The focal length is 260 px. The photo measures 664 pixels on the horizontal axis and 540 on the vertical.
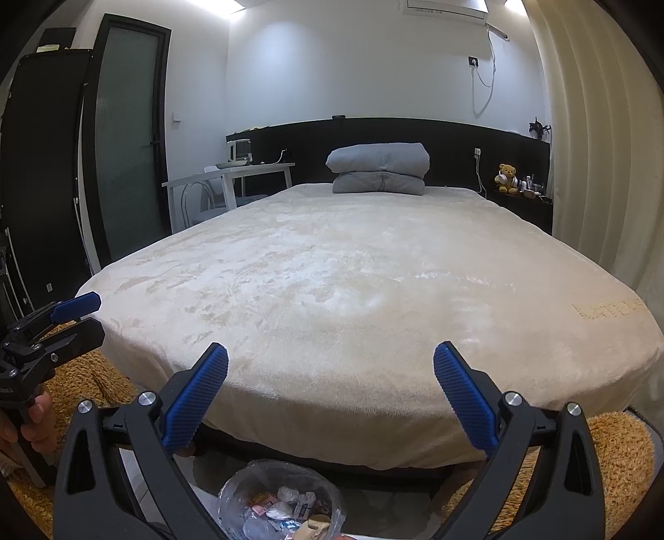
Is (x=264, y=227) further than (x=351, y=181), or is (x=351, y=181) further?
(x=351, y=181)

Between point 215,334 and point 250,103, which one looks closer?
point 215,334

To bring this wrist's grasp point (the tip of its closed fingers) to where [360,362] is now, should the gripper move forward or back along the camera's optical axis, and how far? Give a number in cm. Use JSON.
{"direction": "forward", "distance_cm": 15.3}

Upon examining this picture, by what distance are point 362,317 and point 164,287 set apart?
382mm

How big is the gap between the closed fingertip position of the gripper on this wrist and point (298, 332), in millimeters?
207

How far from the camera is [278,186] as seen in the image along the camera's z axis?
2.182 meters

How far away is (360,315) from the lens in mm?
343

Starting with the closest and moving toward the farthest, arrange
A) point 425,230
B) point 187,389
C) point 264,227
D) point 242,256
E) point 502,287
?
point 187,389, point 502,287, point 242,256, point 425,230, point 264,227

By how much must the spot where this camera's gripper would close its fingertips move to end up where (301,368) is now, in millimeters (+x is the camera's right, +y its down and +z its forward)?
(-34, 73, 157)

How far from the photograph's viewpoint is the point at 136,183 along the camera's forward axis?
1236 millimetres

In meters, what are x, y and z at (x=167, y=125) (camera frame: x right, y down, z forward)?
(-1.187, -1.096, 1.346)

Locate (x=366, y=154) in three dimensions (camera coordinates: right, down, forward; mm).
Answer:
(247, -799, 1543)

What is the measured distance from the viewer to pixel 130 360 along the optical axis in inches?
13.57

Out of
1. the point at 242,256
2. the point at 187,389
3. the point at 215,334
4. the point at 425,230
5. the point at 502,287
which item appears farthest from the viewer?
the point at 425,230

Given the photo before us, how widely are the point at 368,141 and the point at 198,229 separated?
1.604m

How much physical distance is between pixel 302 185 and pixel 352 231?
61.31 inches

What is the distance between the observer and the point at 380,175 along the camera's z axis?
61.26 inches

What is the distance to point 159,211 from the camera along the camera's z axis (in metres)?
1.482

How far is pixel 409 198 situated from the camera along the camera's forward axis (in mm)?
1308

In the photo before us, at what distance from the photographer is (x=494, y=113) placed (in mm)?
1523

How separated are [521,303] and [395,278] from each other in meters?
0.226

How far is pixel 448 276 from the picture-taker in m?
0.428

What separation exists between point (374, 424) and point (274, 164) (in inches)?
72.97

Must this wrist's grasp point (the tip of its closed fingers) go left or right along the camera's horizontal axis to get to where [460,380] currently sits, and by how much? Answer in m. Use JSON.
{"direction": "right", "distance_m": 0.051}

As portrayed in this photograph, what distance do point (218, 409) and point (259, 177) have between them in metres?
2.233

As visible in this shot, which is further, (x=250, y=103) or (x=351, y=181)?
(x=250, y=103)

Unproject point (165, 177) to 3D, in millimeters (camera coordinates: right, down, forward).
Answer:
(-1182, -710, 1472)
